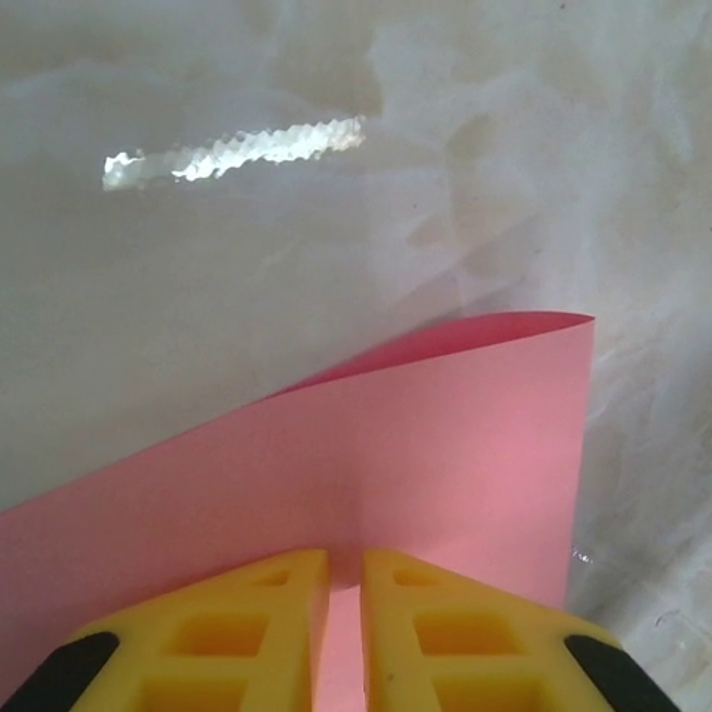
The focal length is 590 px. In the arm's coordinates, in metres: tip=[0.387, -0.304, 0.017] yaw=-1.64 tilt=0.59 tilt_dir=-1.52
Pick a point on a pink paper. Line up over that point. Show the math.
Pink paper: pixel (432, 448)
Where the gripper would land: (341, 574)
Error right in the image ≈ 0.017 m
Error up in the image ≈ 0.018 m
Image right, in the arm's axes = (cos(yaw), sin(yaw)) = (cos(-1.64), sin(-1.64)) = (-0.069, -0.998)
Image up, in the arm's axes = (-sin(yaw), cos(yaw)) = (0.998, -0.069)
Move = error right × image right + error up × image up = 0.017 × (-0.069, -0.998) + 0.018 × (0.998, -0.069) = (0.017, -0.018) m
Goal = tip + move = (0.387, -0.304) + (0.017, -0.018) = (0.404, -0.322) m
Length of the move = √(0.017² + (-0.018)²) = 0.025 m
Lined up before moving (within 0.02 m)? 0.025 ≥ 0.02, so no
